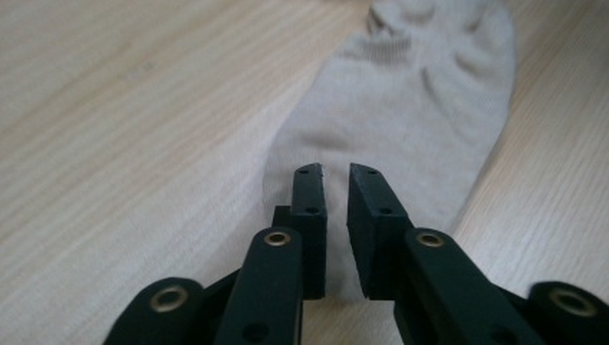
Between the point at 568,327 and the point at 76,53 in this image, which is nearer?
the point at 568,327

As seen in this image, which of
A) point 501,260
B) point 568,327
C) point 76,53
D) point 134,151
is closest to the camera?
point 568,327

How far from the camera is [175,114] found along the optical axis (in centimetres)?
14.9

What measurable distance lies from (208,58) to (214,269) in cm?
10.9

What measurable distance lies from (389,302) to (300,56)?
0.12m

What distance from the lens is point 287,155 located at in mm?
130

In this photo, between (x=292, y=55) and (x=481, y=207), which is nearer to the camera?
(x=481, y=207)

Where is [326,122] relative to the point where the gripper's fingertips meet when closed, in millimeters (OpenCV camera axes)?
(0, -29, 24)

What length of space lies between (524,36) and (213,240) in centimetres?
19.7

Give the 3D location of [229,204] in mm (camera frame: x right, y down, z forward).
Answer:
(-31, 13, 130)

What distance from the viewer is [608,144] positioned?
0.14 metres

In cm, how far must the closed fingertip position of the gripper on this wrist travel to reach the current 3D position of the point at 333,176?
1.0

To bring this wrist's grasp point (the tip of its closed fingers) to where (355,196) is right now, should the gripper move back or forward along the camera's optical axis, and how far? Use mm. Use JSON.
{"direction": "back", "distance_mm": 22}

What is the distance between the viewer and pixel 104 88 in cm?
15.6

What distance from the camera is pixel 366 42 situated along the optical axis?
169 mm

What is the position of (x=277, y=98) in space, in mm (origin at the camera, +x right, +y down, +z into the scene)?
(-13, -37, 153)

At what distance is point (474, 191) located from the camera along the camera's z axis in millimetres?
132

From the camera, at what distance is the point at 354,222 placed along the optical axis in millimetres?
93

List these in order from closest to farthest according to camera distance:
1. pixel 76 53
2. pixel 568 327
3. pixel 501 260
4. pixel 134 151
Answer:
pixel 568 327
pixel 501 260
pixel 134 151
pixel 76 53

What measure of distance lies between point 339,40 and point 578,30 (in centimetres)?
13.7

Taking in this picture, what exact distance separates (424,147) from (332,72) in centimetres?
6.0

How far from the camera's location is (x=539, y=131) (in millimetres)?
146

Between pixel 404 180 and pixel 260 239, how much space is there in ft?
0.24

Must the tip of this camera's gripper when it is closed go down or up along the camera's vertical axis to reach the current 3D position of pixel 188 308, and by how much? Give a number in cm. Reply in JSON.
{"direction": "down", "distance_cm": 1.7}

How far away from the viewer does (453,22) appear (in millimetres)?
175

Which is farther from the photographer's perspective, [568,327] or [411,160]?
[411,160]

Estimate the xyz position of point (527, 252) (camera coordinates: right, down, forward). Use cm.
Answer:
(8.8, 3.1, 12.2)
